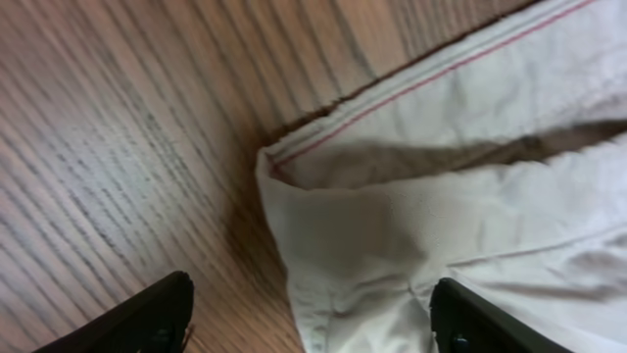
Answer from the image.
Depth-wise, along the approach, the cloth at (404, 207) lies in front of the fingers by 2.4 centimeters.
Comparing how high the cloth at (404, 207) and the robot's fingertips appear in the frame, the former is higher.
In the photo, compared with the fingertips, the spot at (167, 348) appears lower.
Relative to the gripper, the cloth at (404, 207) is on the right.
